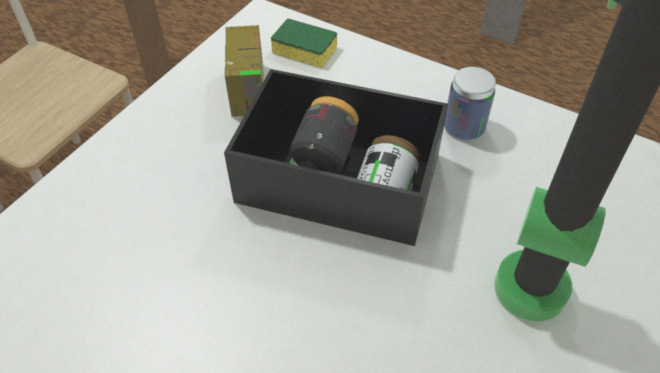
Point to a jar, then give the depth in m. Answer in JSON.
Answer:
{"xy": [324, 135], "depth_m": 0.914}

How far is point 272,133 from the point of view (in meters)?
1.121

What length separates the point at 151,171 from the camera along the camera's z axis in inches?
42.08

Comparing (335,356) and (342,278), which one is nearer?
(335,356)

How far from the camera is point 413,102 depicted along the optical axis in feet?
3.314

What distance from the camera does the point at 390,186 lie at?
88.9cm

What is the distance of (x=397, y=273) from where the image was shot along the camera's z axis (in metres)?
0.938

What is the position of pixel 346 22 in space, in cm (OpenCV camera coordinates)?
(7.7, -75.6, 290.8)

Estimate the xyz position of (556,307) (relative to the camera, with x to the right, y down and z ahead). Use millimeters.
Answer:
(310, 166, 863)

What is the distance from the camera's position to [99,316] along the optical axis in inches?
35.17

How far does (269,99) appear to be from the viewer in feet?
3.496

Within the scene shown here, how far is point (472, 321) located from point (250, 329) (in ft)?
1.021

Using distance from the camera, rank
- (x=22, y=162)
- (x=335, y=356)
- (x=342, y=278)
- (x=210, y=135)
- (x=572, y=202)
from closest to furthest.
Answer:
(x=572, y=202), (x=335, y=356), (x=342, y=278), (x=210, y=135), (x=22, y=162)

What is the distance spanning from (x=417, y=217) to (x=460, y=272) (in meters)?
0.110

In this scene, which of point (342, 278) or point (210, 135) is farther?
point (210, 135)

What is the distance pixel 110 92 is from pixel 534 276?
1489mm

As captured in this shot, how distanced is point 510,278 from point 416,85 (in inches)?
18.22

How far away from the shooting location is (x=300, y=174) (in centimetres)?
91.8
